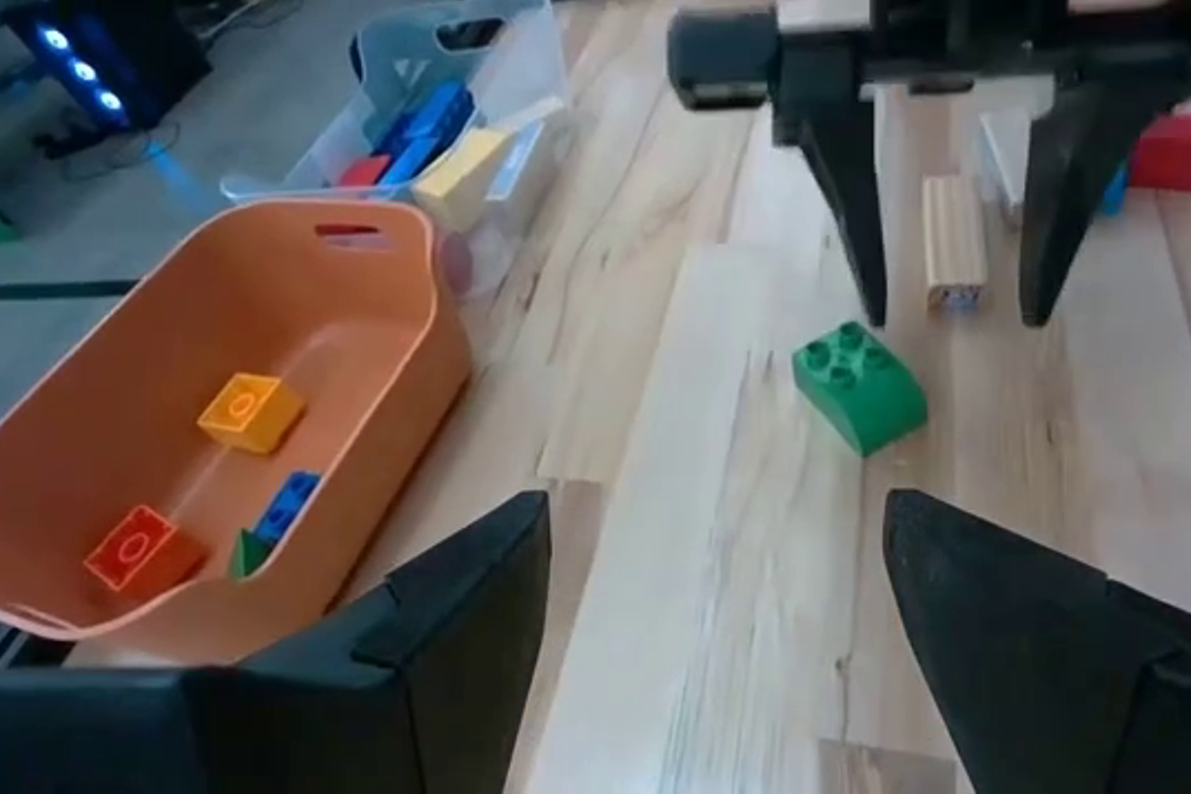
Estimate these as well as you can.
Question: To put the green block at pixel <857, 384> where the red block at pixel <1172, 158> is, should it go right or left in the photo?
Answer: right

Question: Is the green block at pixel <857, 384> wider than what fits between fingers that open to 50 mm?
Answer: nope

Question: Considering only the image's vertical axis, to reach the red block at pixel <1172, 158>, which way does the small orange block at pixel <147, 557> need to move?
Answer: up

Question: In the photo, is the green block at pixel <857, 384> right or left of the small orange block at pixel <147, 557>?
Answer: right

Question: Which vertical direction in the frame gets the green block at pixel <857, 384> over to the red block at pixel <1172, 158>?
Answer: up

